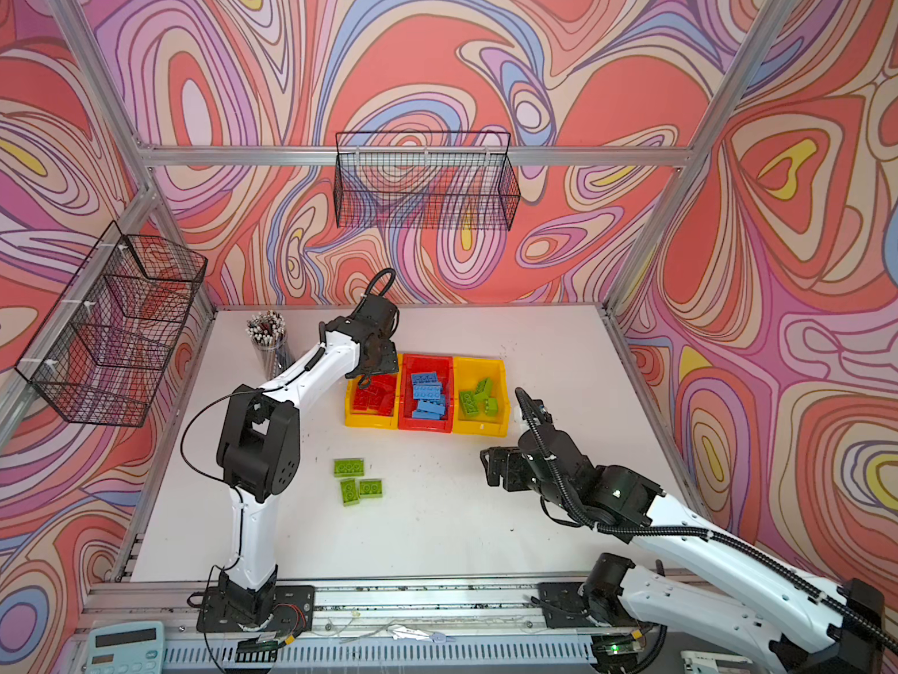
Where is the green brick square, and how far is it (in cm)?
(367, 487), 87.3 cm
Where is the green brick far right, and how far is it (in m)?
(469, 399), 1.013 m
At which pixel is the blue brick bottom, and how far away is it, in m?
(429, 408), 0.975 m
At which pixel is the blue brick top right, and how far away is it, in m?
(426, 379), 1.050 m
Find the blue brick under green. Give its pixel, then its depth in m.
(433, 394), 0.998 m
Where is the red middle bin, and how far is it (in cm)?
(412, 363), 106.5 cm
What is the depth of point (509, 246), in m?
1.148
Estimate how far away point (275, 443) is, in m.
0.522
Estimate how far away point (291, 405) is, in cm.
53.3
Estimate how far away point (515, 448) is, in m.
0.701
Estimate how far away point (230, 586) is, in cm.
63.9
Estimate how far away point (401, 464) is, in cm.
92.8
